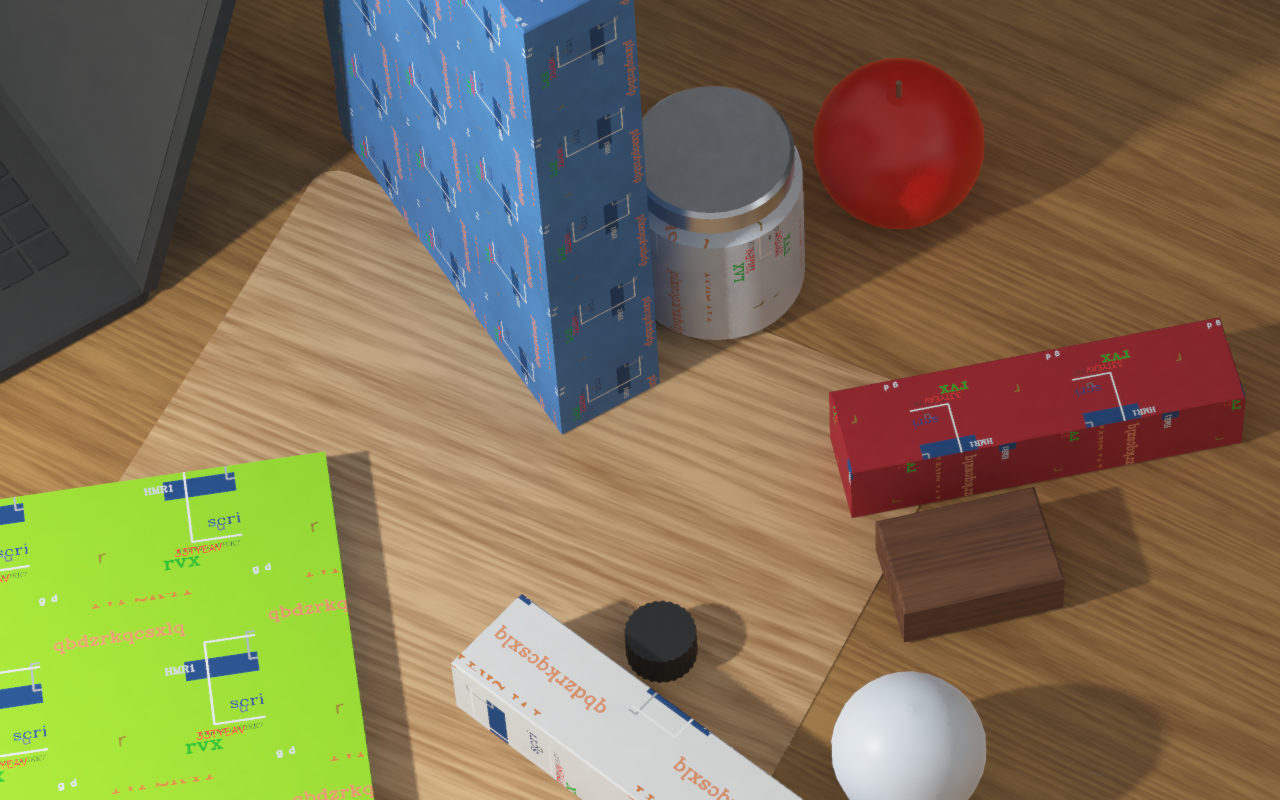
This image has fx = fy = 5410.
Is the gap between the camera and the ball at column 908, row 741 smaller than 20 ft?

yep

What is the distance between the camera and the cap at column 661, row 641? Report lengths in feet.

7.8 ft

If I'm looking through this camera, how far away is the block at column 969, row 564? Report lengths in feet.

7.8 ft

How far away from the viewer does the jar at column 722, row 212 sit? Report lengths in feet.

7.9 ft

How far into the scene is pixel column 18, row 556, counting from the camera? Report lengths in feet.

7.9 ft

Quick check: how far is the block at column 969, row 564 from the cap at column 661, row 641? Report lengths in feet.

0.5 ft

What's the depth to pixel column 937, row 216? Report lengths in feet.

8.2 ft

